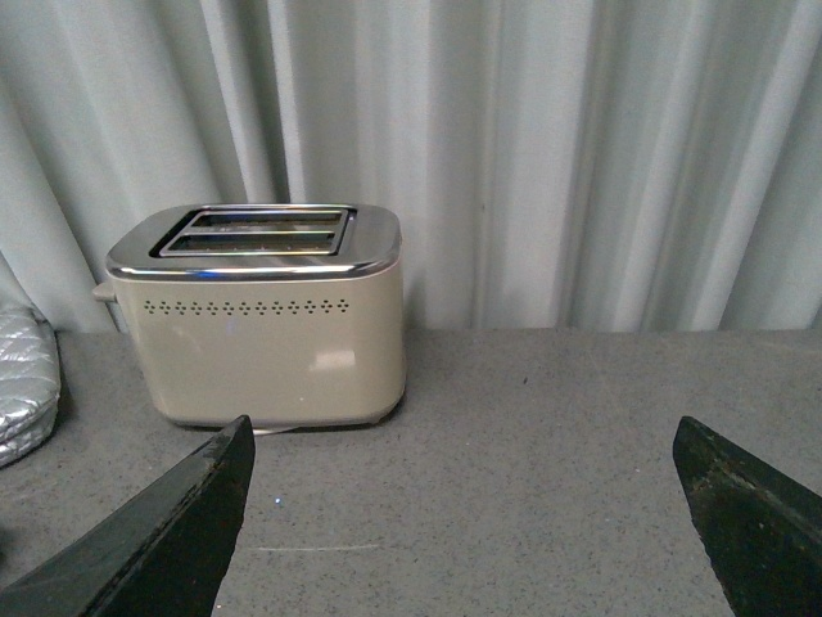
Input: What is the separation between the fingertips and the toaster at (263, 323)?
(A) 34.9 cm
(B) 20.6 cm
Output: (A)
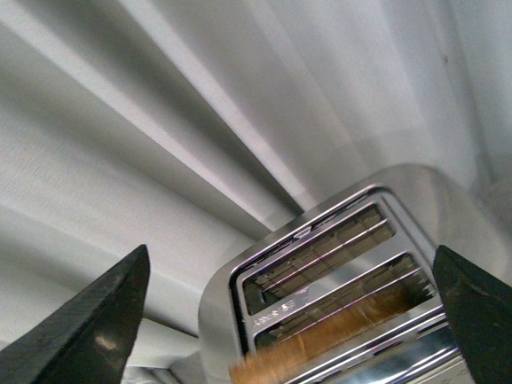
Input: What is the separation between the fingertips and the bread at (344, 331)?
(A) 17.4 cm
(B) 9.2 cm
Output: (A)
